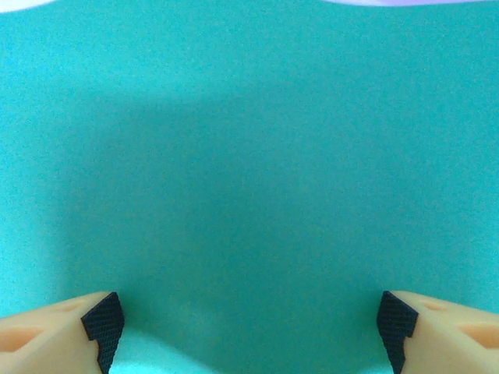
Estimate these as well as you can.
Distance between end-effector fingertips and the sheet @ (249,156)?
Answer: Approximately 45 millimeters
